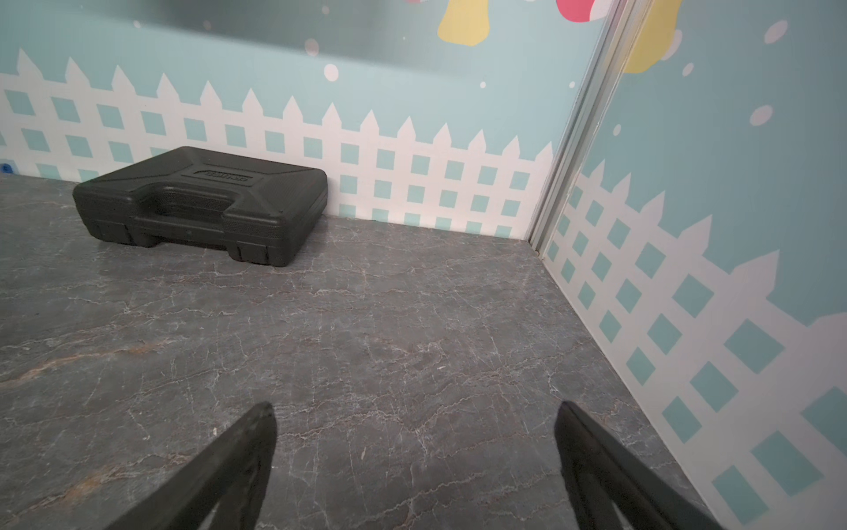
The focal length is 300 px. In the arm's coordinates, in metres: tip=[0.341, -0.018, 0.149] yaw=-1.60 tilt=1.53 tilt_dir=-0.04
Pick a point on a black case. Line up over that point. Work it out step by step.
Black case: pixel (201, 206)
Where the gripper would land: below the picture
Offset right in the picture ~ -0.259 m
Offset up in the picture ~ 0.286 m
Picture right, in the arm's axes = (cos(yaw), sin(yaw)) = (cos(-1.60), sin(-1.60)) = (-0.029, -1.000)
Picture up, in the arm's axes = (-sin(yaw), cos(yaw)) = (1.000, -0.029)
Move = offset right * picture right + offset up * picture up = -0.259 * (-0.029, -1.000) + 0.286 * (1.000, -0.029) = (0.294, 0.251) m
New position = tip + move = (0.341, -0.018) + (0.294, 0.251) = (0.635, 0.233) m
Length of the move = sqrt(0.294**2 + 0.251**2) = 0.387 m
Lined up already (within 0.02 m)? 0.387 >= 0.02, so no
